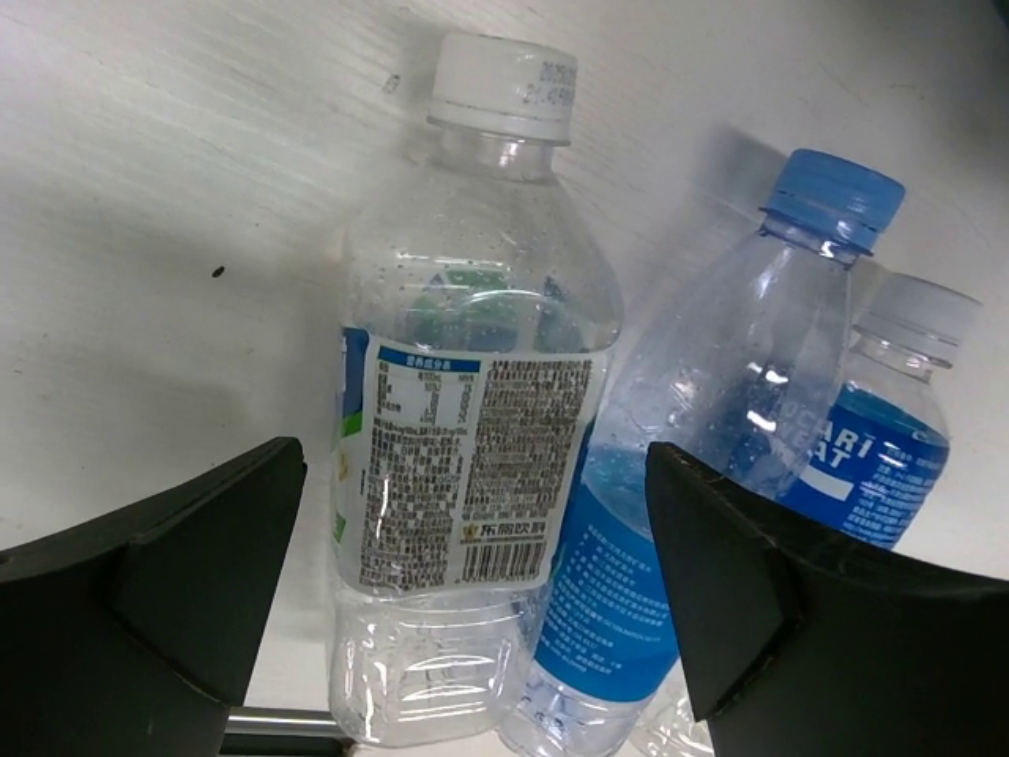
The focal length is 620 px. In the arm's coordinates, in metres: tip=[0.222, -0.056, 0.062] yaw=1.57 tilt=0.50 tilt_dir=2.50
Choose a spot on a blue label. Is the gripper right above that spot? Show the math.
Blue label: pixel (607, 642)
Spot straight below the gripper: (470, 454)
Gap right in the picture ≈ 0.044 m
Gap up in the picture ≈ -0.082 m
Picture right, in the arm's axes = (cos(yaw), sin(yaw)) = (cos(1.57), sin(1.57)) = (0.001, 1.000)
Picture up, in the arm's axes = (-sin(yaw), cos(yaw)) = (-1.000, 0.001)
Move = gap right * picture right + gap up * picture up = 0.044 * (0.001, 1.000) + (-0.082) * (-1.000, 0.001) = (0.082, 0.044) m
Goal = tip + move = (0.222, -0.056) + (0.082, 0.044) = (0.304, -0.012) m
Length of the move = sqrt(0.082^2 + 0.044^2) = 0.093 m
Lined up (within 0.02 m)? 0.093 >= 0.02, so no
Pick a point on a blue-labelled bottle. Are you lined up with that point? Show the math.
Blue-labelled bottle: pixel (877, 461)
Spot straight below the gripper: (470, 454)
Gap right in the picture ≈ 0.135 m
Gap up in the picture ≈ -0.031 m
Picture right, in the arm's axes = (cos(yaw), sin(yaw)) = (cos(1.57), sin(1.57)) = (0.001, 1.000)
Picture up, in the arm's axes = (-sin(yaw), cos(yaw)) = (-1.000, 0.001)
Move = gap right * picture right + gap up * picture up = 0.135 * (0.001, 1.000) + (-0.031) * (-1.000, 0.001) = (0.031, 0.135) m
Goal = tip + move = (0.222, -0.056) + (0.031, 0.135) = (0.253, 0.079) m
Length of the move = sqrt(0.031^2 + 0.135^2) = 0.139 m
Lined up (within 0.02 m)? 0.139 >= 0.02, so no
